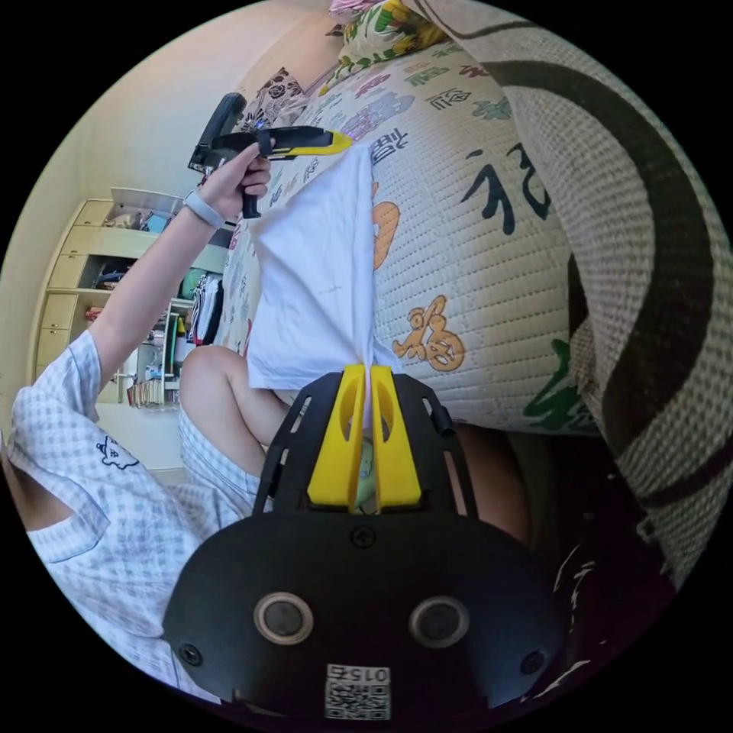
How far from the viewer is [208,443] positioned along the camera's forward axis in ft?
1.03

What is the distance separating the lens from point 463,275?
0.436ft

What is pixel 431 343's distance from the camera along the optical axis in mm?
153

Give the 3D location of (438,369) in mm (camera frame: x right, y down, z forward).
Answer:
(51, -2, 154)

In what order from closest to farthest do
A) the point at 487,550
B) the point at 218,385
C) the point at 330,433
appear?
the point at 487,550, the point at 330,433, the point at 218,385

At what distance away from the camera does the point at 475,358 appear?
0.445ft

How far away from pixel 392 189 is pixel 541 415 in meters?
0.25

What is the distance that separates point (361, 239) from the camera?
0.19m

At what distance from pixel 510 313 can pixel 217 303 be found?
104.8cm

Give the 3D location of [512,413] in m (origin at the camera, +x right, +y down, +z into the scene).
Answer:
(0.106, 0.030, 0.137)

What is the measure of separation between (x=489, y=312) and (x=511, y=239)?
0.178 ft

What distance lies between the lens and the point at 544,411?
0.12 meters

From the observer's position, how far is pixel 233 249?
775 millimetres

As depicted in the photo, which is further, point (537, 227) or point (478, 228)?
point (478, 228)

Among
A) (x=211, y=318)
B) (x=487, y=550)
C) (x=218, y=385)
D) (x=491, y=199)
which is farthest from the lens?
(x=211, y=318)

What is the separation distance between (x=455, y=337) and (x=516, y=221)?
9.6 cm

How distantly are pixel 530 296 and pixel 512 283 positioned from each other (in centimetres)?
1.4

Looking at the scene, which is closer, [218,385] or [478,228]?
[478,228]

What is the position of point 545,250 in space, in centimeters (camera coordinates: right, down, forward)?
(11.0, -7.6, 9.4)

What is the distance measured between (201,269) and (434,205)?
2745 millimetres

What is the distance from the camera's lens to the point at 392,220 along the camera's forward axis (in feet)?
0.58

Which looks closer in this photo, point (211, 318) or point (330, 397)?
point (330, 397)

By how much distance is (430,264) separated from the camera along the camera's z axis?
149 millimetres
